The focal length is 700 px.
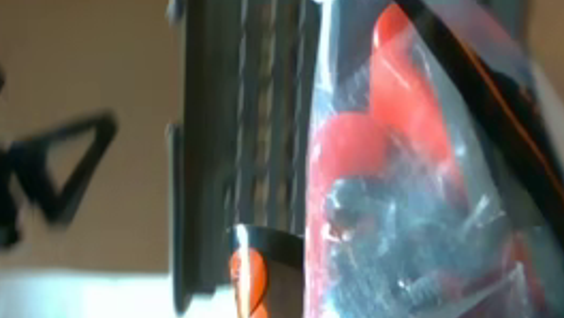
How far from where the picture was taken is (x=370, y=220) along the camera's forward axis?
8.1 centimetres

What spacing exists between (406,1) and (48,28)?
0.944 meters

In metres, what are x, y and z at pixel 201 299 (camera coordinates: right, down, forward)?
(-0.064, 0.114, 0.582)

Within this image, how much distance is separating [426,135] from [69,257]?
1027 mm

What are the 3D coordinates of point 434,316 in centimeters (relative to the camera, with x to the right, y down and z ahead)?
(1.8, 1.8, 7.9)

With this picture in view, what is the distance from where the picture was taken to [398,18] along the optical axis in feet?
0.273

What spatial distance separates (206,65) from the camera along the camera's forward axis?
1.755ft

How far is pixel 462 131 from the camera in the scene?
8.1cm

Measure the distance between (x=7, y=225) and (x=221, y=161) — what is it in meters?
0.170

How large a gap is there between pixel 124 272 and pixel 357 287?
3.329 ft

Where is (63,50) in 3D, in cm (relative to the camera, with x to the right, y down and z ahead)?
(-29.7, -15.0, 96.2)

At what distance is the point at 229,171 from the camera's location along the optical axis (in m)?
0.557

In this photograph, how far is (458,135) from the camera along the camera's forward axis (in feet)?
0.266

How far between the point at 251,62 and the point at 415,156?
1.532ft

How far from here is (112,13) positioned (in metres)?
0.945

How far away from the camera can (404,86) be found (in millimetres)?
83

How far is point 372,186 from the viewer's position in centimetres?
8.2
